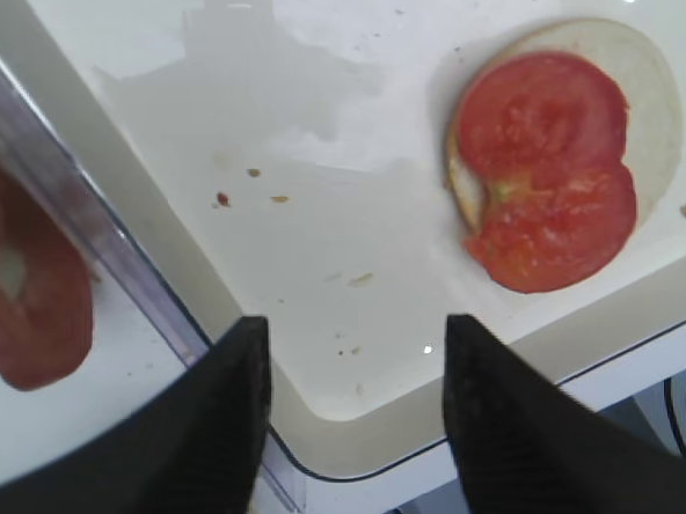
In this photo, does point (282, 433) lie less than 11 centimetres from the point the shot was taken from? No.
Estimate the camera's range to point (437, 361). Seen from the camera, point (437, 361) lies at a depth of 25.8 centimetres.
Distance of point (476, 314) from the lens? The z-distance from the camera to point (476, 314) is 24.9 centimetres.
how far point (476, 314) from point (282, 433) Point (282, 433) lies at a distance from point (476, 314) of about 9.6 centimetres.
